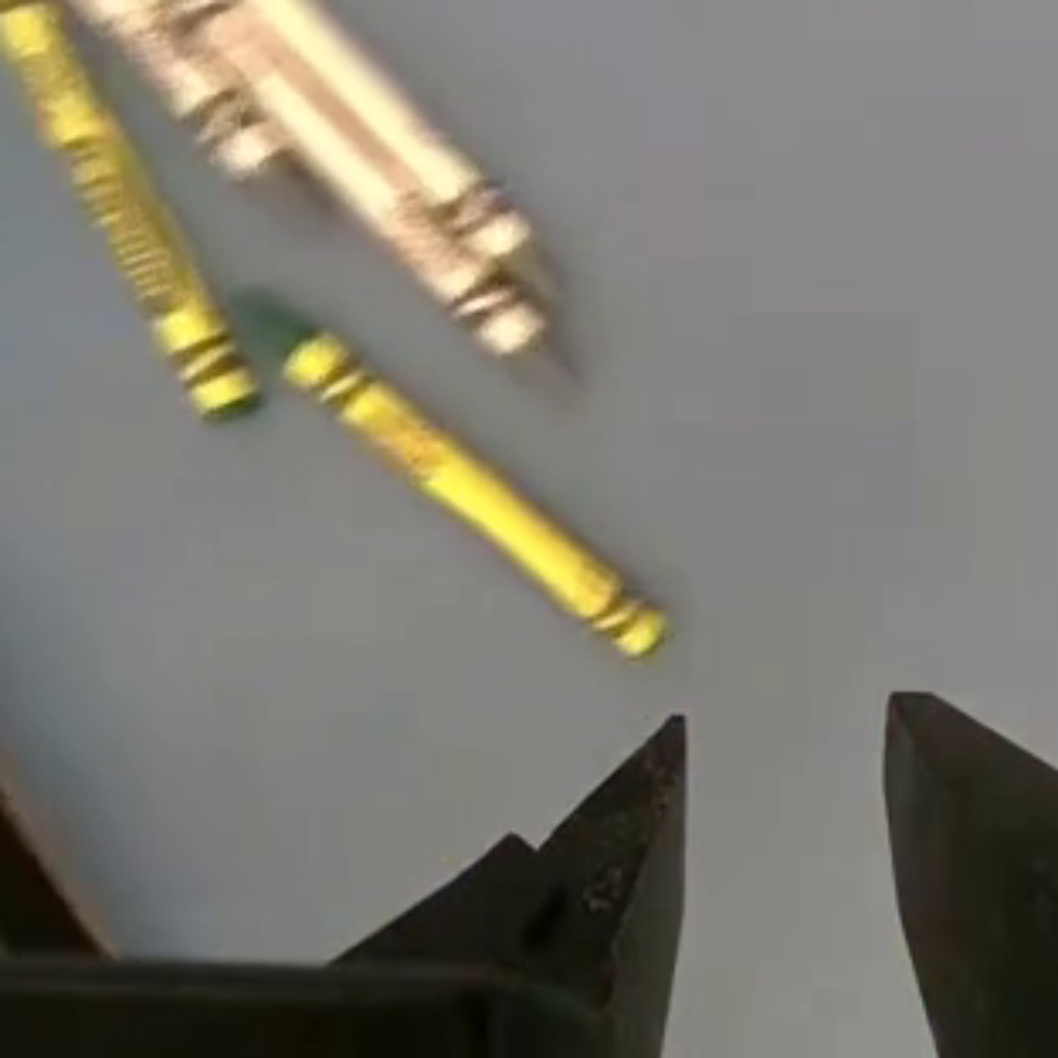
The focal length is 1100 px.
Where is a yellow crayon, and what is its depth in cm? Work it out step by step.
Location: (371, 408)
Endpoints: (236, 296), (654, 646)
Size in the image = √((654 − 236)² + (646 − 296)²) = 545 px
Real size ≈ 9.4 cm
Distance = focal length × real size / size in the image = 1100 × 9.4 / 545 = 19.0 cm
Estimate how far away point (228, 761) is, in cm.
21.1
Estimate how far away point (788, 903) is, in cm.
22.2
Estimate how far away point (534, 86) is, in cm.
17.6
